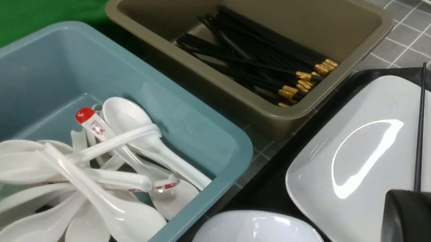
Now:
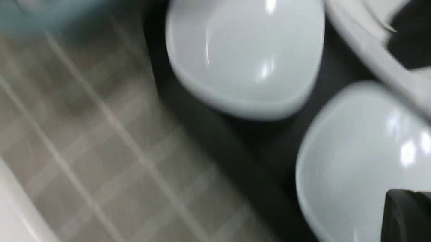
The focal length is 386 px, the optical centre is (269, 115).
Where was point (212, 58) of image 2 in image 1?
out of view
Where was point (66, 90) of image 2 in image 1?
out of view
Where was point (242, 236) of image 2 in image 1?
out of view
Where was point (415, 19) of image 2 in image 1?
moved
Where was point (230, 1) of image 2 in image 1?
[232, 232]
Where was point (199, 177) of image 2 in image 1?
out of view
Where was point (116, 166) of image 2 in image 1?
out of view
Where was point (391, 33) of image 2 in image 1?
moved
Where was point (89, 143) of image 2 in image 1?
out of view
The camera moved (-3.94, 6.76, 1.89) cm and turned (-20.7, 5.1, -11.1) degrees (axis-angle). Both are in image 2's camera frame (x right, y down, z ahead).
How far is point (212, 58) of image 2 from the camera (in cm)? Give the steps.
Match in image 1: out of view, so can't triangulate
Depth by eye ≈ 33.5 cm
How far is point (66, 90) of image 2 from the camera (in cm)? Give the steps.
Match in image 1: out of view, so can't triangulate
Depth by eye ≈ 31.0 cm
